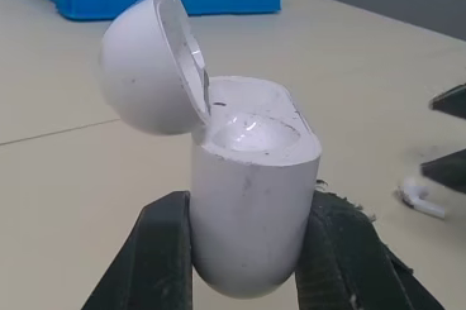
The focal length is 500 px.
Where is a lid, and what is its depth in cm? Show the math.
Position in the image: (155, 82)
Edges: (130, 8), (172, 133)
Size in the image = sqrt((172 - 130)^2 + (133 - 8)^2) = 132 px
True size ≈ 2.0 cm
Depth = focal length * true size / size in the image = 500 * 2.0 / 132 = 7.6 cm
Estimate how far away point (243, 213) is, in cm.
7.5
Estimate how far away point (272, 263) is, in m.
0.079
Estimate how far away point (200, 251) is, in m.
0.083
